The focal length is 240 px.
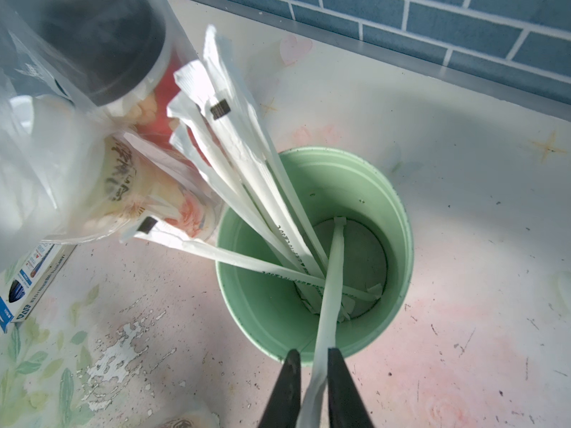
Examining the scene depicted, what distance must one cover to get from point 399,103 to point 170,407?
0.44 meters

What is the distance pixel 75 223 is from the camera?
0.588ft

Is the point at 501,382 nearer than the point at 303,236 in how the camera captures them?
No

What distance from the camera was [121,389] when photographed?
12.41 inches

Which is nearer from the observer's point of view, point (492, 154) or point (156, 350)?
point (492, 154)

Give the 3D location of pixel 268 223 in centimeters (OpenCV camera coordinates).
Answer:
(-0.9, 0.6, 14.9)

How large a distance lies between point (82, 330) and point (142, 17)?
377mm

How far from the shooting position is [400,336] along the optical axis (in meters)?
0.23

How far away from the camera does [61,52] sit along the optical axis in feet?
0.52

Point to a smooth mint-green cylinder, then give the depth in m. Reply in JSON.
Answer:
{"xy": [399, 222], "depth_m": 0.122}

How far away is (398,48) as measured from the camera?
0.33m

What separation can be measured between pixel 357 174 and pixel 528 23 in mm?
259

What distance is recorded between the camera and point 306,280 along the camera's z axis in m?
0.16

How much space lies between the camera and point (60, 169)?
0.556ft

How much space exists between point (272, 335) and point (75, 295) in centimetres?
38.5

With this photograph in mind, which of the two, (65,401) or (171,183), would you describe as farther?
(65,401)

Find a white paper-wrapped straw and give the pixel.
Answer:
(334,274)

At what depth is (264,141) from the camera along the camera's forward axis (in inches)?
4.82

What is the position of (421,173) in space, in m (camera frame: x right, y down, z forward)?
(0.159, -0.043, 0.268)
